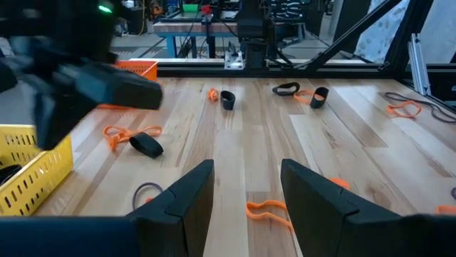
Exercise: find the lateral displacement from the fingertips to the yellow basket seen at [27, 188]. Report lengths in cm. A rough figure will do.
Just about 21 centimeters to the left.
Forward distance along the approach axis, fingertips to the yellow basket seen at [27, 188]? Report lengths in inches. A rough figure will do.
4 inches along the approach axis.
